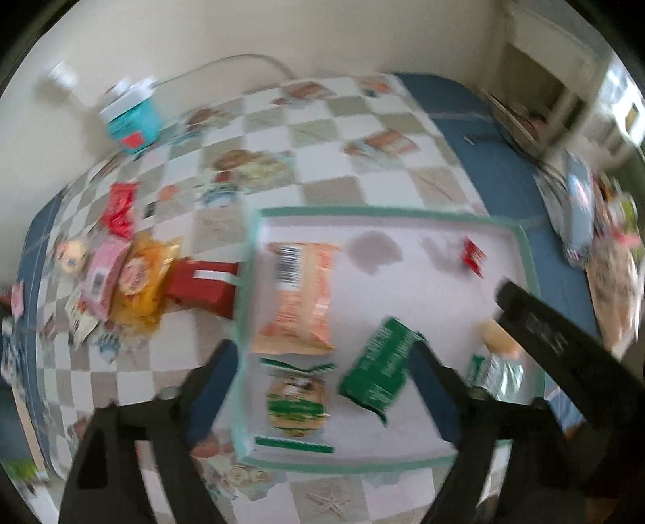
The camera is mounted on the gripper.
Depth to point (398, 175), please. [m] -> 0.269
which one closer to camera, point (289, 111) or point (381, 416)? -> point (381, 416)
From the camera, how far is point (338, 332)? [m] -> 0.212
how far away is point (293, 439) from point (289, 111)
[m] -> 0.420
Tell me how far into the scene point (293, 439) sits, measured from the camera. [m] -> 0.174
